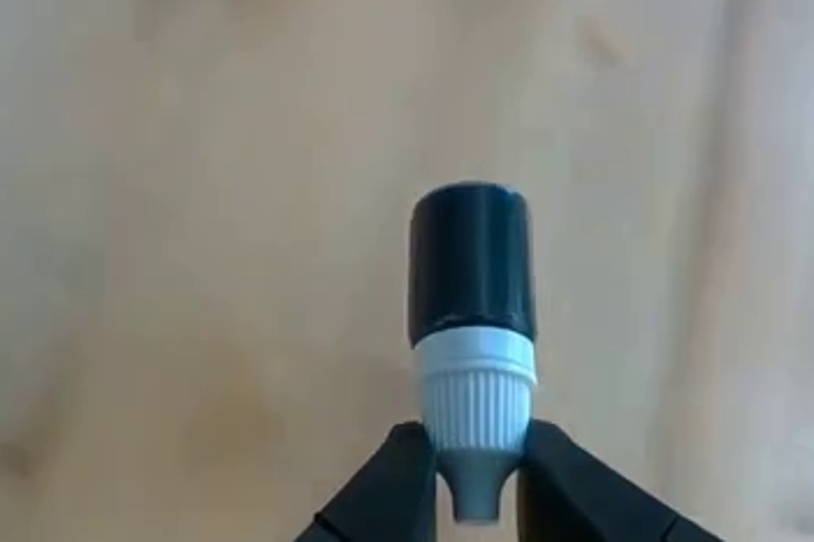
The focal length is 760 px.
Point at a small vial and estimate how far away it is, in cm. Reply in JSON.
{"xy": [474, 306], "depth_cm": 10.3}
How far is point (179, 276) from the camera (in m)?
0.15
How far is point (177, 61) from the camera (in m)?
0.15
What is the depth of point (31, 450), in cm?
14.1
